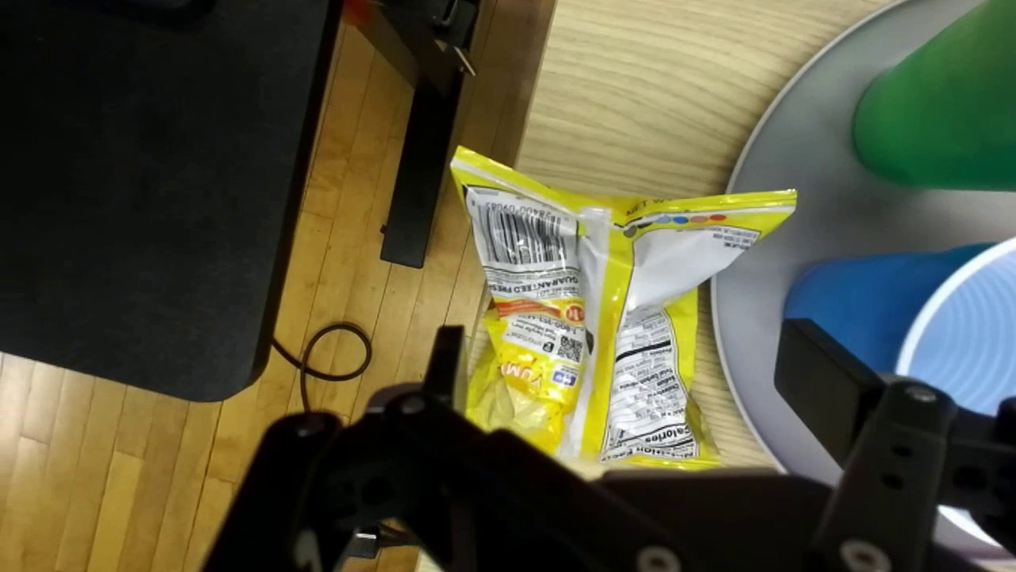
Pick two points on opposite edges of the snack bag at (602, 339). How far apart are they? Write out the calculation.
Real size ≈ 10.9 cm
Edge pixels: (587, 459), (621, 196)
Apparent size = √((621 − 587)² + (459 − 196)²) = 265 px
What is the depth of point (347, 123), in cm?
99.8
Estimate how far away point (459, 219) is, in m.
1.014
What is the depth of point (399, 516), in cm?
11.7
